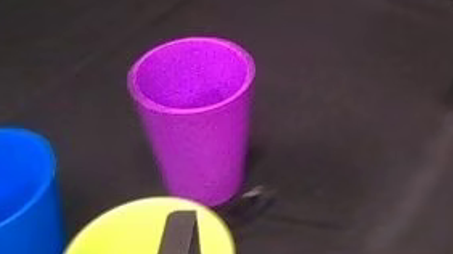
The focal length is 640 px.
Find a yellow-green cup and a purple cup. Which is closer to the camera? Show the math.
Yellow-green cup: at (118, 243), depth ≈ 25.4 cm
Purple cup: at (190, 86), depth ≈ 37.2 cm
Depths: 25.4 < 37.2
Answer: yellow-green cup
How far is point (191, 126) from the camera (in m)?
0.316
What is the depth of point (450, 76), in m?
0.461
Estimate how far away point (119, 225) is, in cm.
25.3
